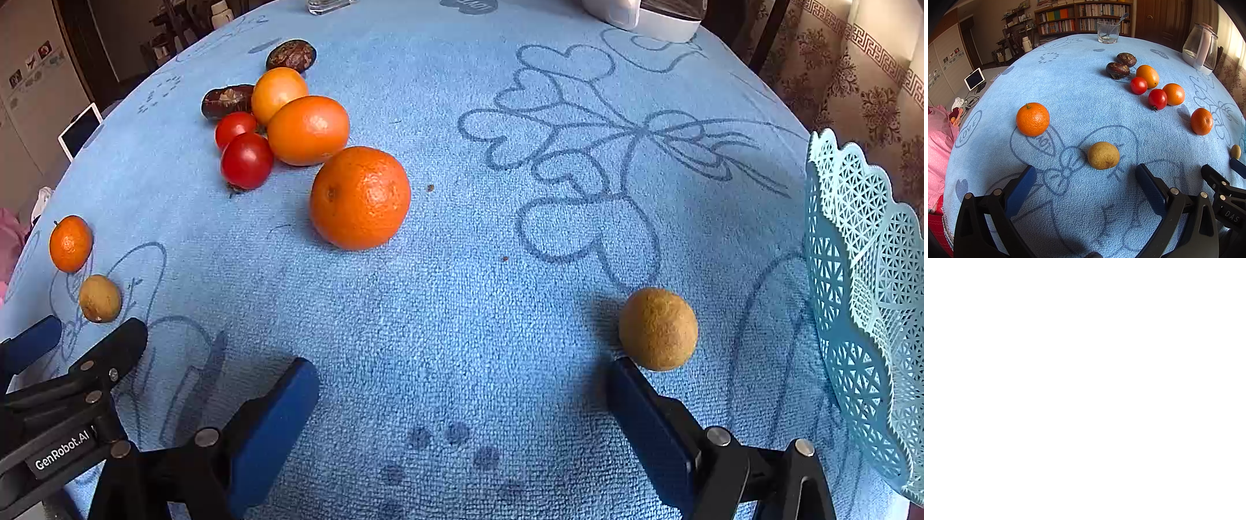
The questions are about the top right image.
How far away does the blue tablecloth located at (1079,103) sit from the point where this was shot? 15.7 centimetres
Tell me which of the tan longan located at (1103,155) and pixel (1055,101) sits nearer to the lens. The tan longan located at (1103,155)
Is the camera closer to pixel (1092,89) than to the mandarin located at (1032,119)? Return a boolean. False
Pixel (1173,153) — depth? 11.0 centimetres
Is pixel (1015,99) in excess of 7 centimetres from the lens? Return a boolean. True
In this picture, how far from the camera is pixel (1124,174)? 10.3 centimetres
